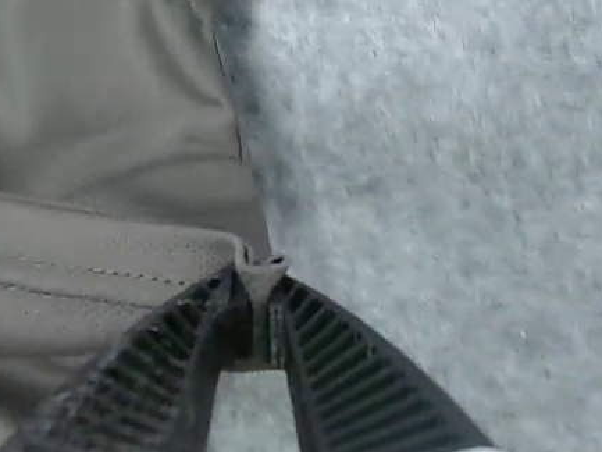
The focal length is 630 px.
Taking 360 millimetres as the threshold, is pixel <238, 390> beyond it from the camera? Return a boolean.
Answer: false
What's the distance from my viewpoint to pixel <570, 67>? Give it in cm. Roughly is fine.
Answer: 24
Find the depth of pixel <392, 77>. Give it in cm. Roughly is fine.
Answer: 24
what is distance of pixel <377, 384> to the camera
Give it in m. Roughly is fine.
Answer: 0.10
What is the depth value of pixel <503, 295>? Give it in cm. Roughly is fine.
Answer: 24
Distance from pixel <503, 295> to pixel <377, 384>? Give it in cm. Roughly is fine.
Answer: 16
